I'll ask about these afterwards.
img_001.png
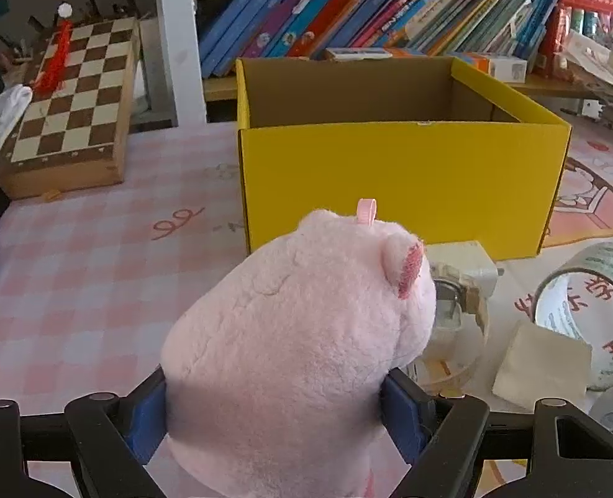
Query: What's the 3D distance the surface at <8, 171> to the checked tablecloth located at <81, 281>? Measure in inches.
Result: Straight line: 7.8 in.
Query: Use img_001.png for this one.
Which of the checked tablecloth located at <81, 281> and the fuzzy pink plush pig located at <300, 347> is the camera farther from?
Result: the checked tablecloth
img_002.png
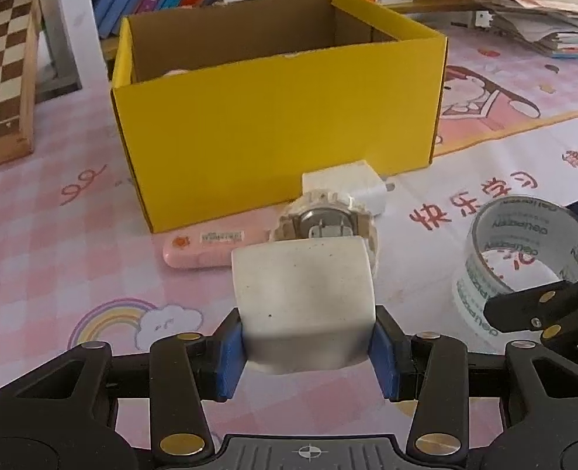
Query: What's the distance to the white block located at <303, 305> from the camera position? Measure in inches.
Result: The white block located at <303, 305> sits about 5.5 in away.
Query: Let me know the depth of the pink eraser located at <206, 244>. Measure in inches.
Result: Roughly 11.1 in.
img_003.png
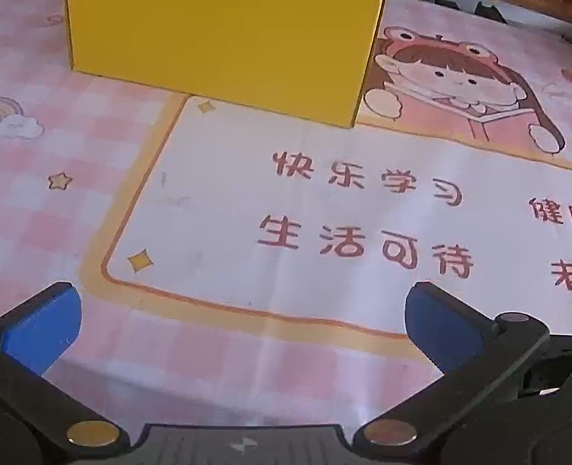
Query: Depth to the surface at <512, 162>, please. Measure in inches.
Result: Its depth is about 15.2 in.
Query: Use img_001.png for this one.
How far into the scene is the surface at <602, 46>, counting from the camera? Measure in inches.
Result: Roughly 26.7 in.
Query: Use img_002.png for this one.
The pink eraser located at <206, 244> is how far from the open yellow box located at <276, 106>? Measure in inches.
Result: Roughly 4.0 in.
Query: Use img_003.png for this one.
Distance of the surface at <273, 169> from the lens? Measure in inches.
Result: About 13.2 in from the camera.
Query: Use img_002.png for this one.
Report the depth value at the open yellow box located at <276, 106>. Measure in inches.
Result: The depth is 10.9 in.
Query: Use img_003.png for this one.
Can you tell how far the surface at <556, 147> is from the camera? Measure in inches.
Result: Close to 16.4 in.
